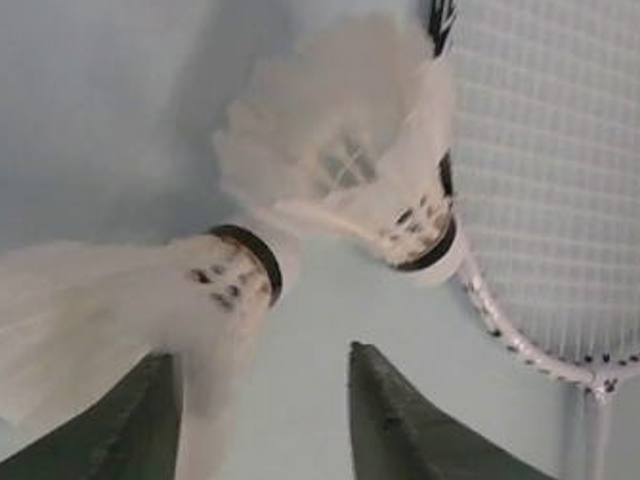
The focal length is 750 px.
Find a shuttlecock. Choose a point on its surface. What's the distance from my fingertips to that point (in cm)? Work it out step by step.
Where the fingertips would meet: pixel (264, 362), depth ≈ 14.9 cm
Shuttlecock: pixel (333, 148), depth ≈ 18.6 cm
Forward = object depth - fingertip depth = 18.6 - 14.9 = 3.7 cm
Right of the fingertips ≈ 1.7 cm
Down from the fingertips ≈ -4.9 cm
Distance = √(forward² + right² + down²) = √(3.7² + 1.7² + (-4.9)²) = 6.4 cm
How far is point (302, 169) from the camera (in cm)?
18.6
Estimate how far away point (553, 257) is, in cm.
29.0
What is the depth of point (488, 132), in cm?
26.7
